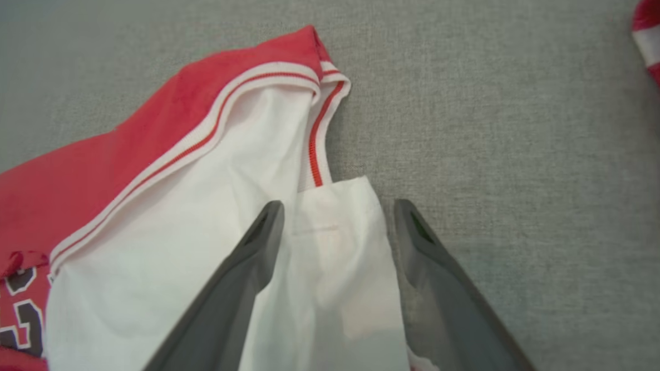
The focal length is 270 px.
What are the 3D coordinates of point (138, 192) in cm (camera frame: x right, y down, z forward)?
(-9.4, 0.3, 13.3)

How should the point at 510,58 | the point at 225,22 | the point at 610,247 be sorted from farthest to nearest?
1. the point at 225,22
2. the point at 510,58
3. the point at 610,247

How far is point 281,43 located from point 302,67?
0.081 ft

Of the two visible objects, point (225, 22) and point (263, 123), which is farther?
point (225, 22)

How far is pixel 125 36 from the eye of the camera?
20.4 centimetres

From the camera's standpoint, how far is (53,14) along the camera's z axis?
261 mm

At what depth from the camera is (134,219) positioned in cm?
13.6

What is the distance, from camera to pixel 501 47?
0.13m

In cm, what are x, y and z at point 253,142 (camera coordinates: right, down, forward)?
(-3.4, -1.9, 12.3)

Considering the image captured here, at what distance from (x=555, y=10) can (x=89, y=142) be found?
27.7 cm

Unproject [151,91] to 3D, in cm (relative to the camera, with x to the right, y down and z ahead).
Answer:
(-11.7, -6.1, 17.7)

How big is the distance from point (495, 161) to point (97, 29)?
0.31m

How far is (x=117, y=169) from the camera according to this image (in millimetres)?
153

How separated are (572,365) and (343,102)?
143mm

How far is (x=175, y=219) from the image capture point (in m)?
0.13

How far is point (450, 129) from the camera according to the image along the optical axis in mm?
125

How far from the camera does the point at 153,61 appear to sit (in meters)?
0.18

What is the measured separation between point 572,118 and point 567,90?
0.01 metres

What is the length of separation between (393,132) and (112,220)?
0.15 metres

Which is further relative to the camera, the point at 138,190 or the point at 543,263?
the point at 138,190

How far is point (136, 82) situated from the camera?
0.18 meters

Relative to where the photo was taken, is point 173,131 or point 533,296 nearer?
point 533,296

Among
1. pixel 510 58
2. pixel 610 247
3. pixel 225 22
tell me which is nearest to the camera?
pixel 610 247
